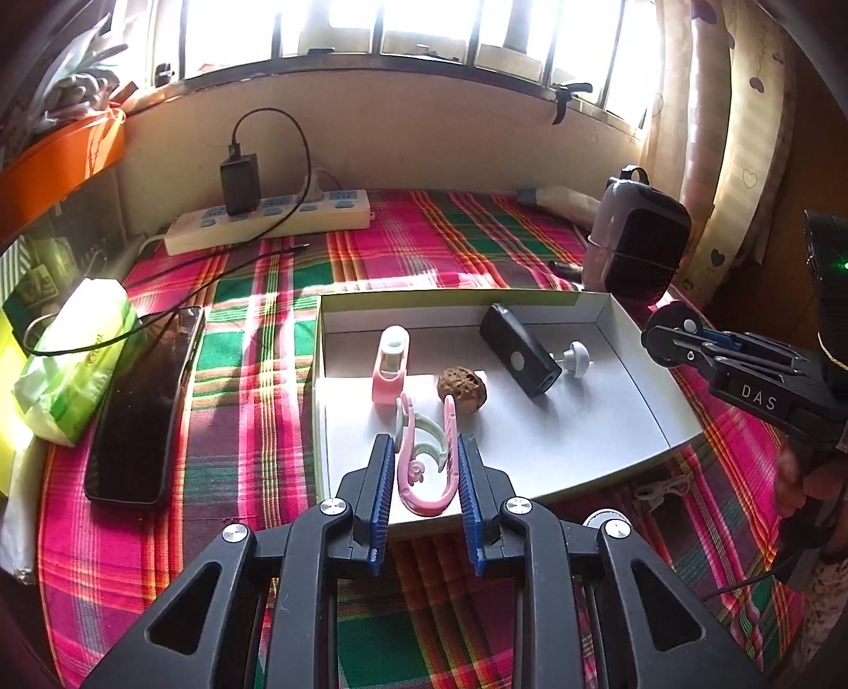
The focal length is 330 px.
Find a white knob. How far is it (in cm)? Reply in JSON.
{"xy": [575, 359], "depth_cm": 21.0}
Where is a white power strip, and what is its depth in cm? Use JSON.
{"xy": [265, 223], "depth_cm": 30.8}
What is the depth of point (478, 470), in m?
0.094
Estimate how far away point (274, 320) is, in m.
0.230
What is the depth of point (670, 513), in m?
0.155
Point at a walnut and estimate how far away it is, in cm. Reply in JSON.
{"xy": [461, 388], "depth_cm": 17.7}
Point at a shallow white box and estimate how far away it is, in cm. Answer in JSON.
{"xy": [583, 440], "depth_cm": 19.0}
